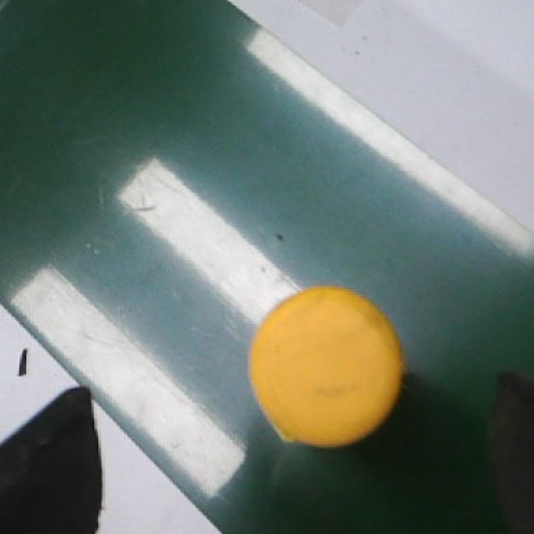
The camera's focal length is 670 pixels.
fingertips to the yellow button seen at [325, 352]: 0.04 metres
